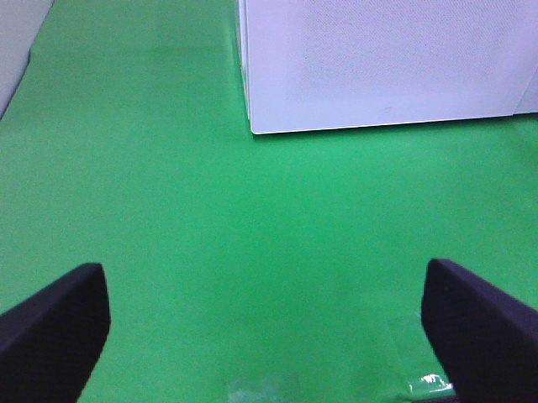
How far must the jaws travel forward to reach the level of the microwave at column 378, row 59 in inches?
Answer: 15.5
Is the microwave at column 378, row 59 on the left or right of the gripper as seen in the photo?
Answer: right
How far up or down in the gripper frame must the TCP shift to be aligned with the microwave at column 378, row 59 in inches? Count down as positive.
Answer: -1.4
